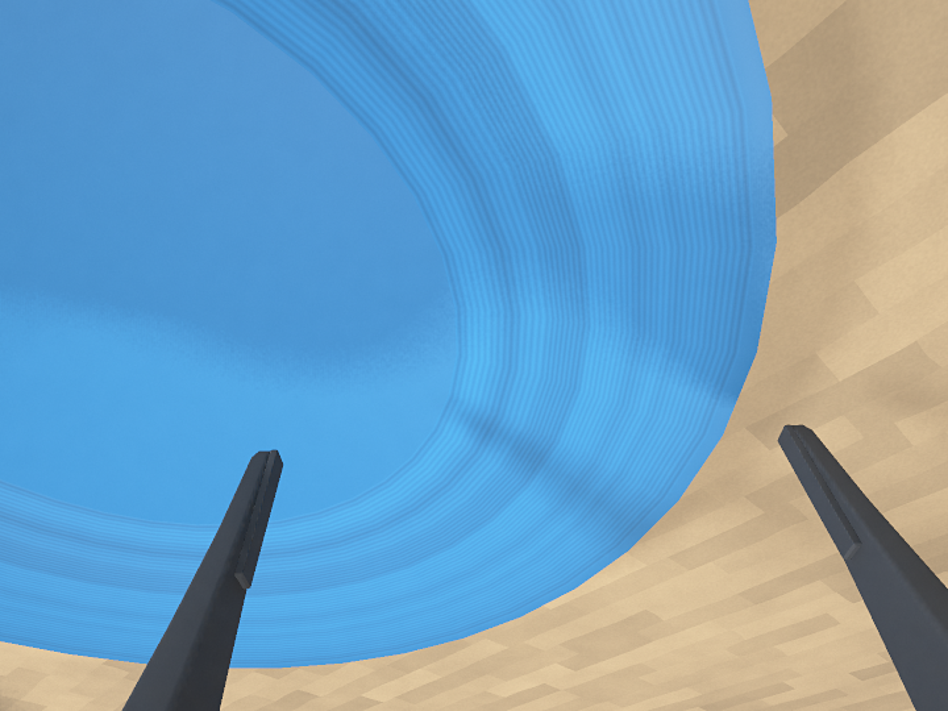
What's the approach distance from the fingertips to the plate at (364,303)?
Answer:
1.1 inches
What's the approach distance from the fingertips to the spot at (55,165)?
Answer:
1.2 inches
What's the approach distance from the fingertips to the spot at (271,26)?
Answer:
1.1 inches
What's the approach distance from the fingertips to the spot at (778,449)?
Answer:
1.1 inches
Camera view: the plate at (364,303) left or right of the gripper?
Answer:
left
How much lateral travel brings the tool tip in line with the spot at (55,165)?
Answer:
left 3.3 inches
